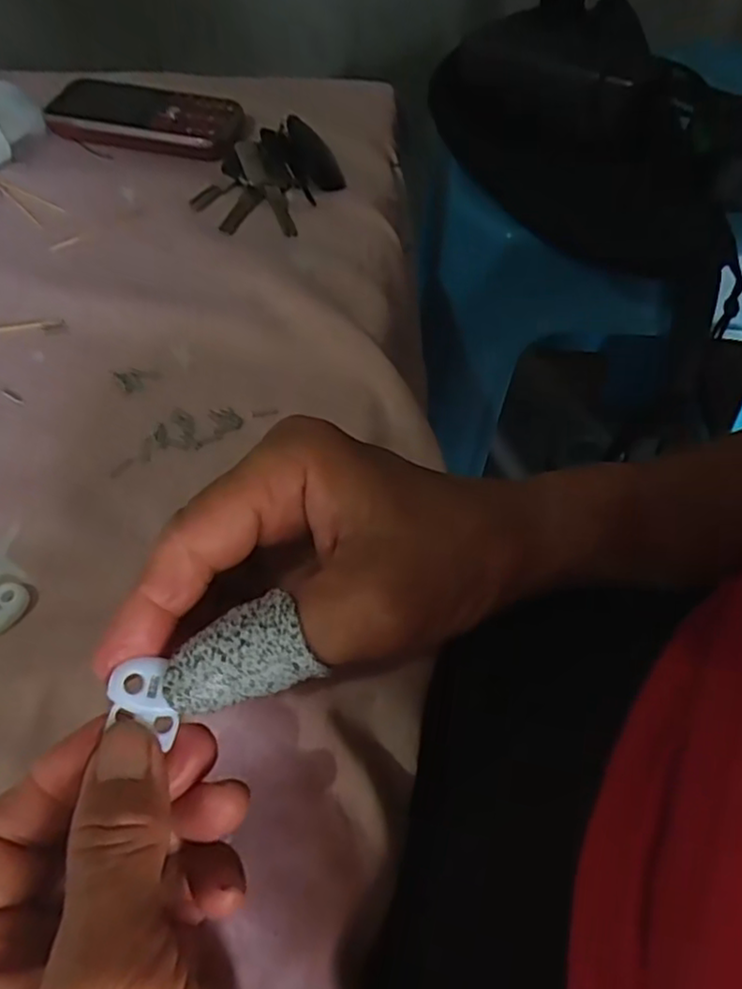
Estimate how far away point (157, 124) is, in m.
0.436
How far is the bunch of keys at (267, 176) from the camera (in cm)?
40.7
